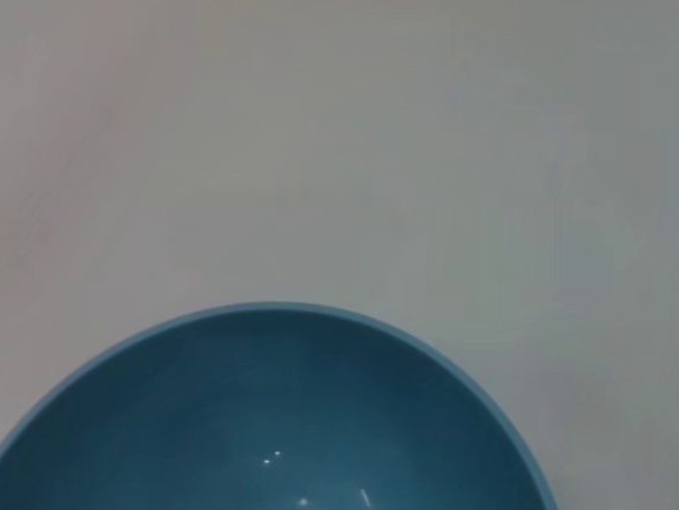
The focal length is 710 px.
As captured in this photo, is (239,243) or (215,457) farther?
(239,243)

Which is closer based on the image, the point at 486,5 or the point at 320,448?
the point at 320,448

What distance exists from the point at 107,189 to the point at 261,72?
0.113m

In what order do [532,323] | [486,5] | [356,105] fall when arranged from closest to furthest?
[532,323] → [356,105] → [486,5]

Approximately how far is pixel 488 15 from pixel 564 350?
23.3cm

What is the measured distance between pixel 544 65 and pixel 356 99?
0.107 meters

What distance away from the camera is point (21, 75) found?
42.2 centimetres

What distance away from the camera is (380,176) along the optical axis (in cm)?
35.2

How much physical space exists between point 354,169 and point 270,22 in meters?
0.138

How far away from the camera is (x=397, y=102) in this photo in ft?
1.268

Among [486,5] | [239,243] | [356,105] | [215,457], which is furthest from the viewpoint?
[486,5]

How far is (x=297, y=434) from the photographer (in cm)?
25.5

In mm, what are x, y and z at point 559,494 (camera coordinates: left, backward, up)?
(-77, -248, -84)

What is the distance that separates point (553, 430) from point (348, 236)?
12.4 centimetres

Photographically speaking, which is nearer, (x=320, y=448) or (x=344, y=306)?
(x=320, y=448)

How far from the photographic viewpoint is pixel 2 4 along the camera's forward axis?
0.470 meters

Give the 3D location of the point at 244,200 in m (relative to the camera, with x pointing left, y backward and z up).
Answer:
(0.046, -0.348, 0.027)

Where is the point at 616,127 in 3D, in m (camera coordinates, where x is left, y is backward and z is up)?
(-0.141, -0.364, 0.065)

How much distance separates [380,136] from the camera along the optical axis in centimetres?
37.1

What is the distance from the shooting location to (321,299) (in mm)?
307

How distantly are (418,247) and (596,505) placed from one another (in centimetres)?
13.0

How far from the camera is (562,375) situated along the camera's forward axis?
277 millimetres

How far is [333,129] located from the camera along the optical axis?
37.6cm
